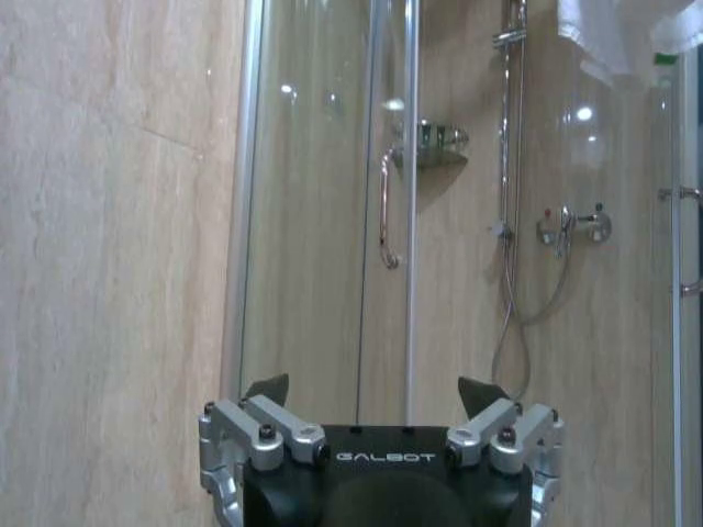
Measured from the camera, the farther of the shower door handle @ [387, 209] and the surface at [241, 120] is the surface at [241, 120].
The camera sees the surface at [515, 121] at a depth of 128 cm.
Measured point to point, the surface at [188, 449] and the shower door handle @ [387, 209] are 57 cm apart.
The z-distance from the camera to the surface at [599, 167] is 112 cm.
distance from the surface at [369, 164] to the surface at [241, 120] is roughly 39 cm
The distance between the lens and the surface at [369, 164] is 64 cm.
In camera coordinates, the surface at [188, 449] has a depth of 76 cm.
